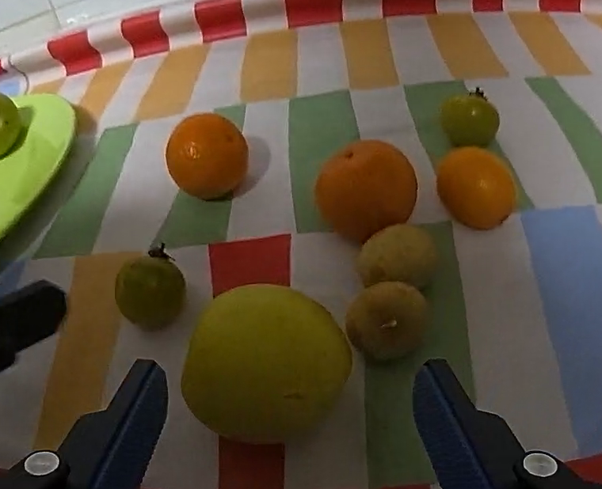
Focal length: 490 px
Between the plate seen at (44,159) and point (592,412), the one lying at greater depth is the plate seen at (44,159).
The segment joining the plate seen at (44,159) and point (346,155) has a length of 0.19 meters.
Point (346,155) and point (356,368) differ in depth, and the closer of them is point (356,368).
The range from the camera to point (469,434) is 0.08 meters.
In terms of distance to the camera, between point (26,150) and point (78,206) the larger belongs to point (26,150).
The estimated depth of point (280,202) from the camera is 0.23 meters.
